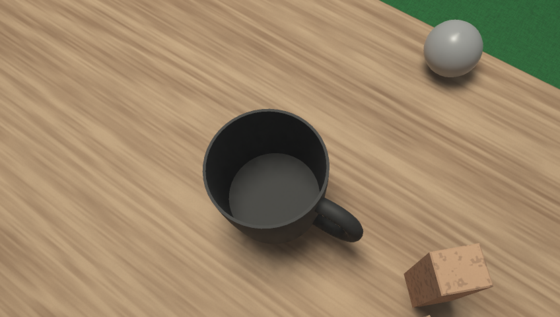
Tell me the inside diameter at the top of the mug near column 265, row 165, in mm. 69 mm.
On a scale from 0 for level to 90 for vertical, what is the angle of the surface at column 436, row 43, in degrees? 50°.
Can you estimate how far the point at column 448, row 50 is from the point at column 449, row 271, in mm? 161 mm.
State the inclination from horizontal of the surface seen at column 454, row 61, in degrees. 60°.
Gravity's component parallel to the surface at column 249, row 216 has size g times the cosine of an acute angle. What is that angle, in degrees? 90°.
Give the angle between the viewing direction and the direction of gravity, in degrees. 21°.
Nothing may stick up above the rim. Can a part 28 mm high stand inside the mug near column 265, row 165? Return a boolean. True
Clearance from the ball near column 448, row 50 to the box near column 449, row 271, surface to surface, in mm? 131 mm.
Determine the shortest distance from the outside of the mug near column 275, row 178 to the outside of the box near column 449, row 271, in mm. 33 mm.
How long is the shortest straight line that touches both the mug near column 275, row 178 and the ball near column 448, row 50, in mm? 109 mm.
